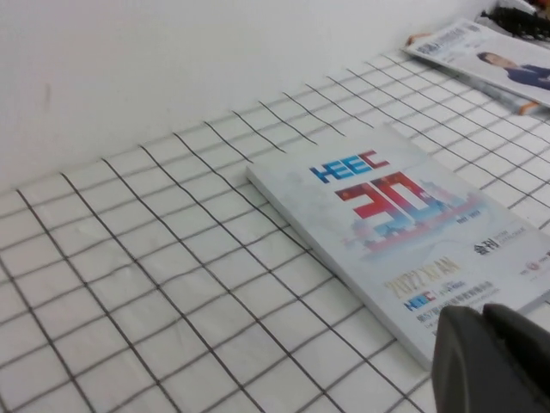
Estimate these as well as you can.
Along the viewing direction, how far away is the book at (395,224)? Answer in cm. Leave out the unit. 54.5
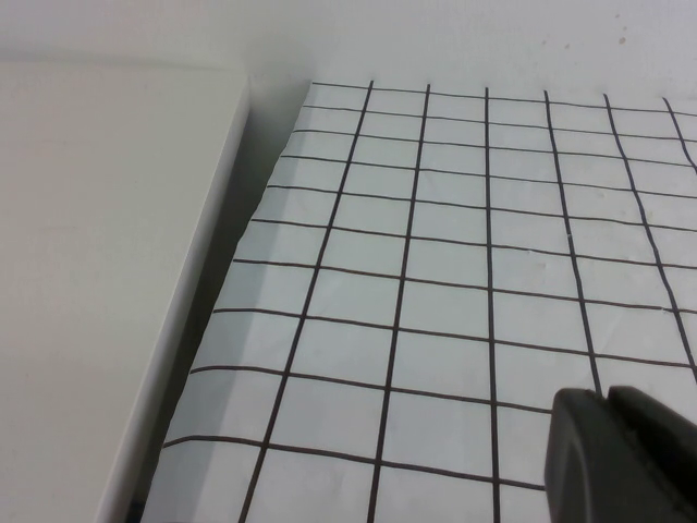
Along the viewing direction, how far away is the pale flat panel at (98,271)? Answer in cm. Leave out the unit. 36.6
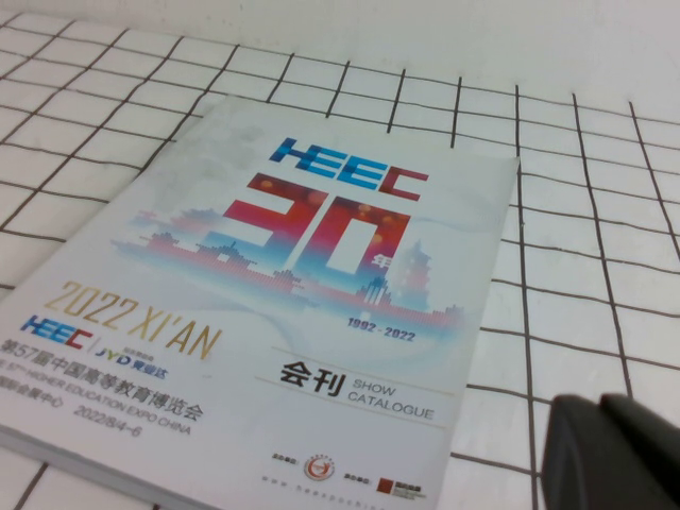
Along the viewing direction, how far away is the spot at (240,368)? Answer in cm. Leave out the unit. 28.9
